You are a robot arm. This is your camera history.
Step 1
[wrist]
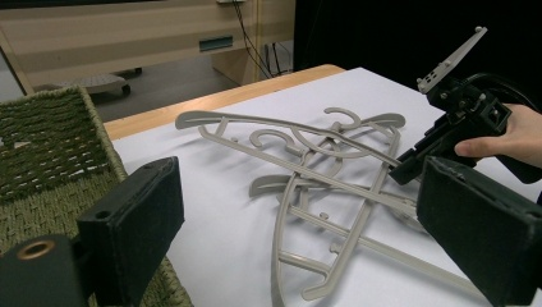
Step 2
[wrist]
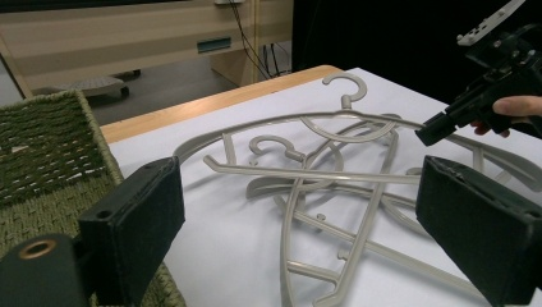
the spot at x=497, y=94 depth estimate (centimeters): 28.5
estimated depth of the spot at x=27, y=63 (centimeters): 110.8
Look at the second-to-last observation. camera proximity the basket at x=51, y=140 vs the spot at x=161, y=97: basket at x=51, y=140
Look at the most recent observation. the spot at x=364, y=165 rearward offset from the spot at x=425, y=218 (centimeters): 32.0
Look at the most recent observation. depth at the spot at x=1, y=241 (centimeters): 27.7
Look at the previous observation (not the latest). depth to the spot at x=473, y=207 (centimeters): 7.3
